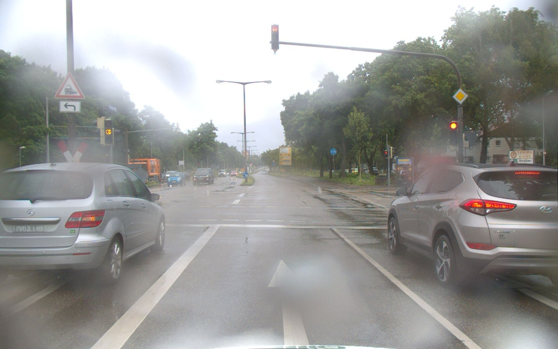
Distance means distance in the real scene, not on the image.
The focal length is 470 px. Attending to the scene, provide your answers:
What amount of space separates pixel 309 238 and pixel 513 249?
19.0ft

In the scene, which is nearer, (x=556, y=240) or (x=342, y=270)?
(x=556, y=240)

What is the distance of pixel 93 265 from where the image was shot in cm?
574

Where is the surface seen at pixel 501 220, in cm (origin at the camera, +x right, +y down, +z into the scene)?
(260, 55, 561)

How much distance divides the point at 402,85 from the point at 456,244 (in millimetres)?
47422

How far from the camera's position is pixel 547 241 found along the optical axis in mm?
5592

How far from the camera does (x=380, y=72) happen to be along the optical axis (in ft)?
173

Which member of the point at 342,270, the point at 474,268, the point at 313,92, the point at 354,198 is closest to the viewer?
the point at 474,268

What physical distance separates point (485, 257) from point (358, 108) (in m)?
47.6

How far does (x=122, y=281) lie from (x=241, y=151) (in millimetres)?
41452

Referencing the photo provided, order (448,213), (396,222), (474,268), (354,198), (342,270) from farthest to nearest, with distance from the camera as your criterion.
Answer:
(354,198), (396,222), (342,270), (448,213), (474,268)

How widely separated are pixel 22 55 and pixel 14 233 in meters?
9.09

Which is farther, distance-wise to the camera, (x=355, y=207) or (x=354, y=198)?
(x=354, y=198)

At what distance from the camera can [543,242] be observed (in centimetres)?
562

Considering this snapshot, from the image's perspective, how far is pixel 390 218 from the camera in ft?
30.8

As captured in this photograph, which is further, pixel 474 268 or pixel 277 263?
pixel 277 263

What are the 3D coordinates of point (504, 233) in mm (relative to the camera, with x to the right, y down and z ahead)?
(2638, 703, 5590)

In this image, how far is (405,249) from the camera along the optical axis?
873 cm

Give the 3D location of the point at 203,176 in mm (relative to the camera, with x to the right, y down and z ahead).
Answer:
(-8874, 542, 52305)

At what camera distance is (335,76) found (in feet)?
178

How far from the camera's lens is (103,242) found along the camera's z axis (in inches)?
233

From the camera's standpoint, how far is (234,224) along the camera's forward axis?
45.0 ft

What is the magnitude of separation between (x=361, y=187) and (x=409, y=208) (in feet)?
108
